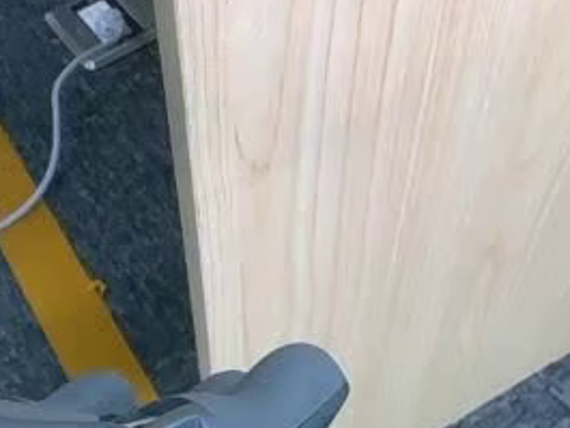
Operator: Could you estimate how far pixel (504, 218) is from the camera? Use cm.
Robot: 55.2
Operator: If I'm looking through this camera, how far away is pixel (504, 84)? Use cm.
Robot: 43.3
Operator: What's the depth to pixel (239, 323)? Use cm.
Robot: 45.4
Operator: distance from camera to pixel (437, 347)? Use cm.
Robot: 66.2
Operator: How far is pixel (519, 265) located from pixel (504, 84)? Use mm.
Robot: 223
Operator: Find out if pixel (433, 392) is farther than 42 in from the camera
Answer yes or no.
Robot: no
